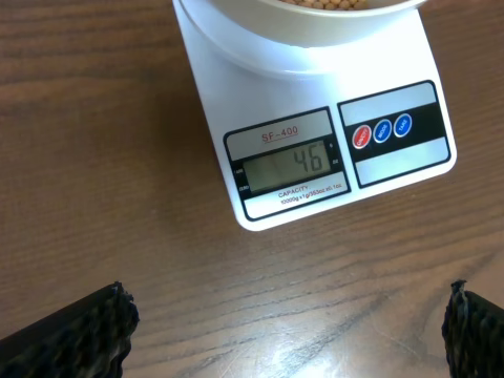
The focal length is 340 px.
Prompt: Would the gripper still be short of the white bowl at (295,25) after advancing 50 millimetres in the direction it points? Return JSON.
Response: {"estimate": true}

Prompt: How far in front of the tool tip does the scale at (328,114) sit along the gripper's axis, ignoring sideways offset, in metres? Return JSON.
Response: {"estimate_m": 0.138}

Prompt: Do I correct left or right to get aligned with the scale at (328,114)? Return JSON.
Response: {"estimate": "right"}

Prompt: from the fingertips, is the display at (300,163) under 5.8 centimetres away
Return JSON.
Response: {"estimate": false}

